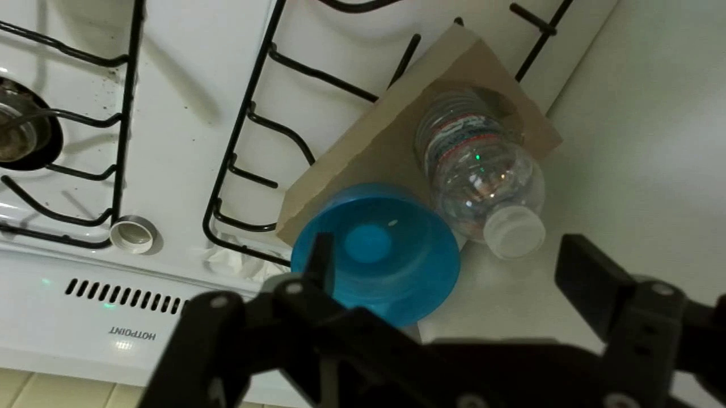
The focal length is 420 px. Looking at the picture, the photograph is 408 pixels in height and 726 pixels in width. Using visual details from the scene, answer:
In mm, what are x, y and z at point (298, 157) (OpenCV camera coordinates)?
(-70, -50, 433)

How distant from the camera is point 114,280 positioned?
476mm

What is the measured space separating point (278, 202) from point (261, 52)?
0.160 meters

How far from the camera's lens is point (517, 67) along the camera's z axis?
0.400 meters

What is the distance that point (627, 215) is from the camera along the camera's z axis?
0.329 metres

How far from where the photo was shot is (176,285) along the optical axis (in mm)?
499

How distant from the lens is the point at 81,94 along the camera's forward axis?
40.5 cm

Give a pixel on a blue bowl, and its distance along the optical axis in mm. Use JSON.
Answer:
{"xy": [378, 254], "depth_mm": 346}

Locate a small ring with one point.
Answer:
(133, 234)

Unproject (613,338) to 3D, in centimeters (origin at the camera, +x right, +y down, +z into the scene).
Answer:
(5.3, 2.8, 8.9)

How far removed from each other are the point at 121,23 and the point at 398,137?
0.882 feet

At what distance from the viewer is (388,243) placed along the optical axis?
13.28 inches

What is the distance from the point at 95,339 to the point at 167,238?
0.404 ft

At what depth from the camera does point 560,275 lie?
0.518 feet

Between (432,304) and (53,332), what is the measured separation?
38.8 centimetres

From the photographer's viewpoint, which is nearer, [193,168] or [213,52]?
[213,52]

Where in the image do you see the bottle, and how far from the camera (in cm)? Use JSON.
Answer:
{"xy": [482, 164], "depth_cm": 24.4}

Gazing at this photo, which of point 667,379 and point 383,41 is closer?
point 667,379

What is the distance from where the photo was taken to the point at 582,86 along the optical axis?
39.9cm
